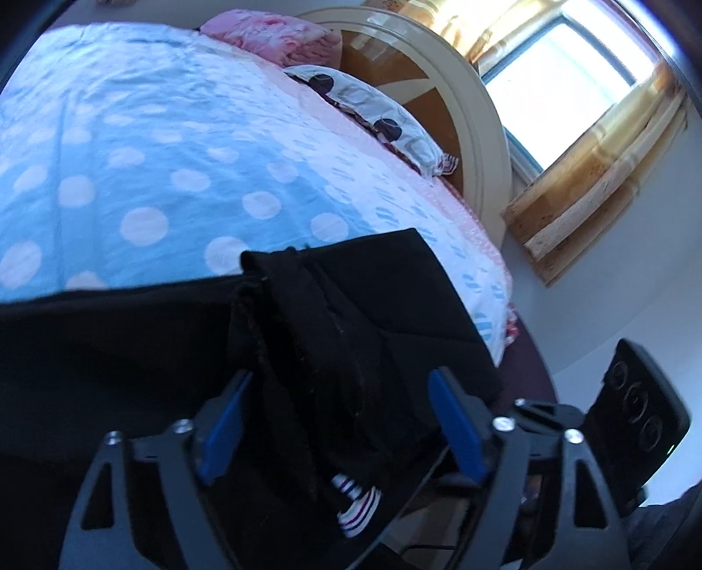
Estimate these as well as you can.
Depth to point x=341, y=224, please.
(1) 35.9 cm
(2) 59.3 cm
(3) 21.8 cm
(3)
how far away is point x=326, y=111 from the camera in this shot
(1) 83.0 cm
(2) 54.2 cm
(2)
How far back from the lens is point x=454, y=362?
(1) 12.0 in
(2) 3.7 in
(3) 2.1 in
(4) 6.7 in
(4)
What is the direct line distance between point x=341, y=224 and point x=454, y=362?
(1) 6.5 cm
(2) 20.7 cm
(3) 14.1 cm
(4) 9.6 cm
(3)
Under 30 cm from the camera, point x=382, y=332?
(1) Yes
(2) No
(1)
